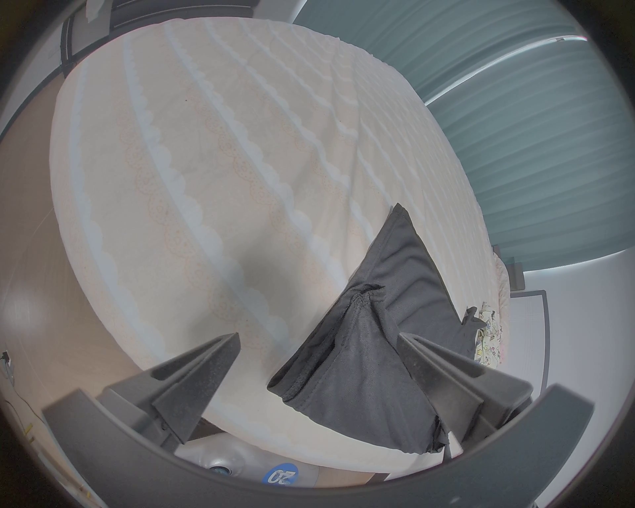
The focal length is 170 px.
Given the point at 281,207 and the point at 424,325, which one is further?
the point at 424,325

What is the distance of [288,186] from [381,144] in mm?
231

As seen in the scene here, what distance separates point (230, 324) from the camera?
4.45 inches

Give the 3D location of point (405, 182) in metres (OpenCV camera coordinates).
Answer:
(0.167, -0.134, 0.287)

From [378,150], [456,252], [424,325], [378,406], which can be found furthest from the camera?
[456,252]

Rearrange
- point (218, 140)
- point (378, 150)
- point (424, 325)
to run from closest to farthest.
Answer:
point (218, 140) < point (424, 325) < point (378, 150)

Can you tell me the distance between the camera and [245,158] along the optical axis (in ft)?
0.46

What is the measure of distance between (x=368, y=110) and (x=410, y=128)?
0.702 ft

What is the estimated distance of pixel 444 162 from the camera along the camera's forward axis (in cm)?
52.7

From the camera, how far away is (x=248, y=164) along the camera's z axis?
0.458 ft

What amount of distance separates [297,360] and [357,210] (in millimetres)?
170

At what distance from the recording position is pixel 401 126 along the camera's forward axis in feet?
1.17

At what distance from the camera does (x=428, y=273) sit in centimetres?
25.5

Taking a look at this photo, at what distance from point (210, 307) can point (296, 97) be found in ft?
0.89

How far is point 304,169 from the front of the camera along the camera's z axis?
6.69 inches

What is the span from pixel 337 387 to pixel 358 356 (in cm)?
3.7

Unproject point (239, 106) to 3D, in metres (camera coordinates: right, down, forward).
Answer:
(-0.083, -0.161, 0.142)

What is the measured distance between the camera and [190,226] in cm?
10.9

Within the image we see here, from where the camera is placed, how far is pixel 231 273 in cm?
12.0

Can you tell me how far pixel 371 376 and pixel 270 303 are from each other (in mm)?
142

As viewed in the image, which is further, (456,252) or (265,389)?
(456,252)

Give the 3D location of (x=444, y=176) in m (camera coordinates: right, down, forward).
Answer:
(0.436, -0.264, 0.470)
